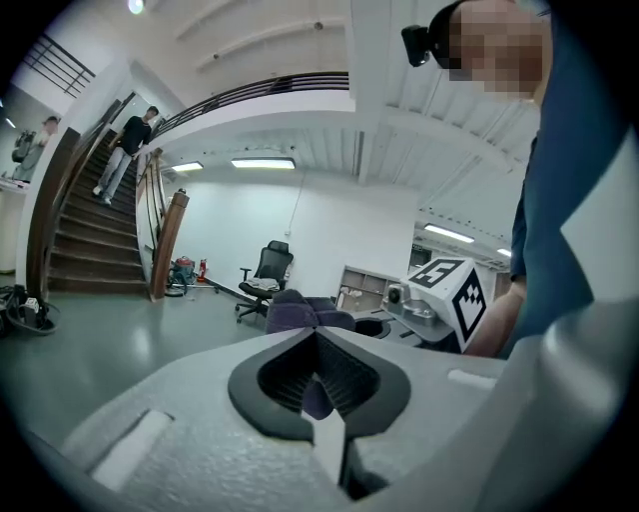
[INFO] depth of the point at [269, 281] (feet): 6.8
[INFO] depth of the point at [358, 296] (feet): 6.1
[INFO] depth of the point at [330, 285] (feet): 7.2
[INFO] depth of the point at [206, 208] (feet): 9.2
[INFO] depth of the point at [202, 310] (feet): 5.0
